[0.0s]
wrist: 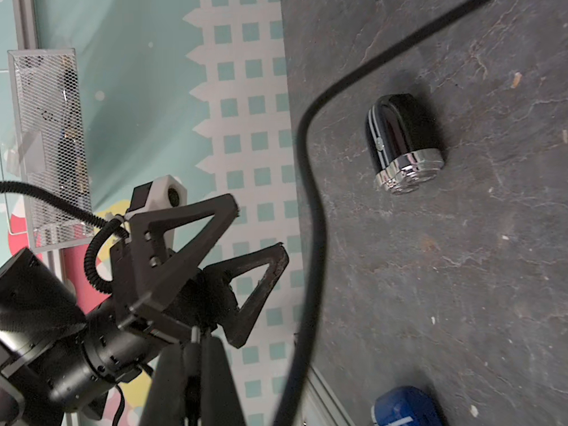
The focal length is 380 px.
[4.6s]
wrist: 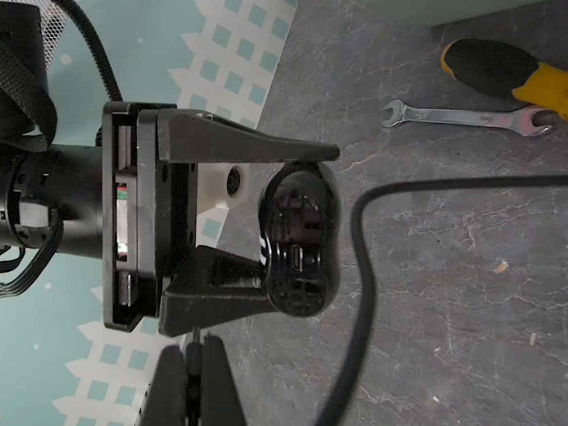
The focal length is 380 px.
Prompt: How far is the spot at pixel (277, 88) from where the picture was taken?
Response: around 0.593 m

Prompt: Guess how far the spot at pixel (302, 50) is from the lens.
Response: around 0.559 m

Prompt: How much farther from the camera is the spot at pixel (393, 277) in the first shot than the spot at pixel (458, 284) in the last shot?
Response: 0.108 m

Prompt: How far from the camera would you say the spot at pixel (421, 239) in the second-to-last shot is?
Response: around 0.361 m

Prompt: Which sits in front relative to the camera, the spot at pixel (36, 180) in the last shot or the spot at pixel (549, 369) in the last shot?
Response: the spot at pixel (36, 180) in the last shot

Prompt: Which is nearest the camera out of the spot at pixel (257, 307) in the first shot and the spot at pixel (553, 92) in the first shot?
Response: the spot at pixel (553, 92) in the first shot

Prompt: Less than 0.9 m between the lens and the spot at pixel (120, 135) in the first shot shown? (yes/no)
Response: yes

